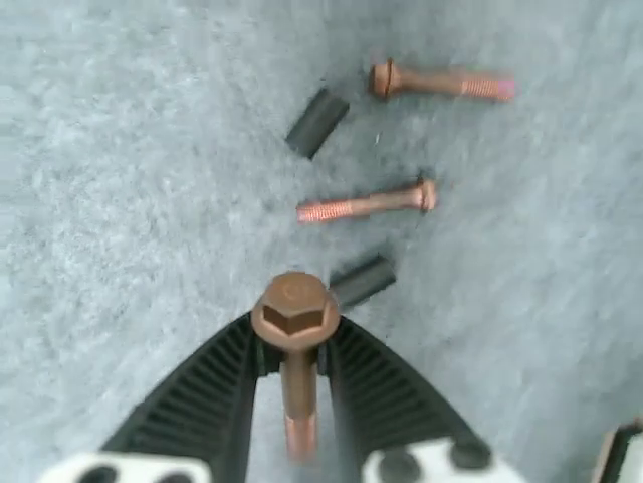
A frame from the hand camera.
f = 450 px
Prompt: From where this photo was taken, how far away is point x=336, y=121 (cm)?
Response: Around 22.7 centimetres.

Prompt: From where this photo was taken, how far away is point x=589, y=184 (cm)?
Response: Around 24.7 centimetres.

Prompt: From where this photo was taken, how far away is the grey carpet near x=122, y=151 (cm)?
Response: Around 24.1 centimetres.

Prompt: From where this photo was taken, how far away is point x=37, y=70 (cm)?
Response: Around 23.5 centimetres.

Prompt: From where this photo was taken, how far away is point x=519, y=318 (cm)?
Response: Around 25.6 centimetres.

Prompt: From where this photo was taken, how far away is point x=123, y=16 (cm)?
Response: Around 23.2 centimetres.

